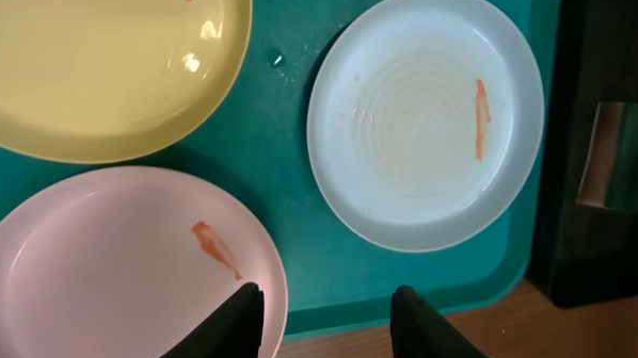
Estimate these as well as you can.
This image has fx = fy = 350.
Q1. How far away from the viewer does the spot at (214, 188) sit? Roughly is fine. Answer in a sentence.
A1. Measured from the camera, the spot at (214, 188) is 9 in away.

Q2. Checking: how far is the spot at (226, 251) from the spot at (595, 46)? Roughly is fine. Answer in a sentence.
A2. Taking depth into account, the spot at (226, 251) and the spot at (595, 46) are 13 in apart.

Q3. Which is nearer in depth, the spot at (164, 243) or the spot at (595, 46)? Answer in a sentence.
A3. Between the spot at (164, 243) and the spot at (595, 46), the lens is nearest to the spot at (164, 243).

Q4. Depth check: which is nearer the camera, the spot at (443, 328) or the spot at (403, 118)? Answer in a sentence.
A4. Looking at the spot at (443, 328) and the spot at (403, 118), the camera sits closer to the spot at (443, 328).

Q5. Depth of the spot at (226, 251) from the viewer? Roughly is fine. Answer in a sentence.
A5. The spot at (226, 251) appears at a camera distance of 10 in.

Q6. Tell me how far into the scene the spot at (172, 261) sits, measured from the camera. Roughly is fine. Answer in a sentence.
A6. Along the camera's viewing axis, the spot at (172, 261) is 9 in out.

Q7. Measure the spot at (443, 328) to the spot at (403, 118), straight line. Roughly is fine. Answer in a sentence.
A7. In the real scene, the spot at (443, 328) and the spot at (403, 118) are separated by 8 in, point to point.

